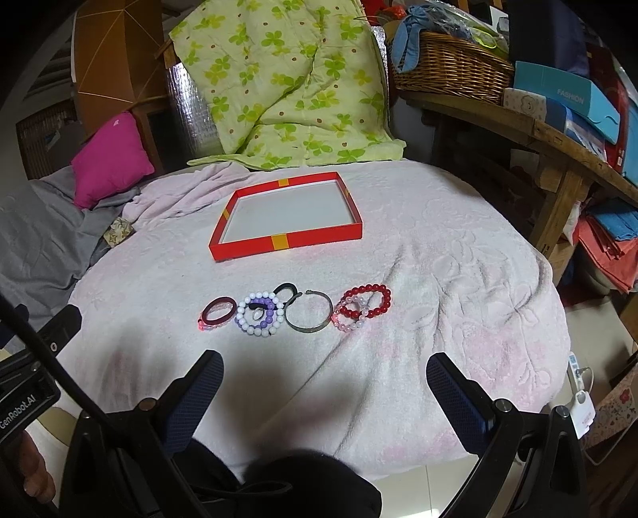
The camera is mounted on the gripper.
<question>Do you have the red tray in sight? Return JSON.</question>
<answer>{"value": true}</answer>
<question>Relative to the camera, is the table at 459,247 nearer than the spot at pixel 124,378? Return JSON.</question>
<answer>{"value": false}</answer>
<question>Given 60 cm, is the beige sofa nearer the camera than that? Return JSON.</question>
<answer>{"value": null}</answer>
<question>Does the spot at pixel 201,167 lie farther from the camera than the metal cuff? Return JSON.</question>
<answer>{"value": true}</answer>
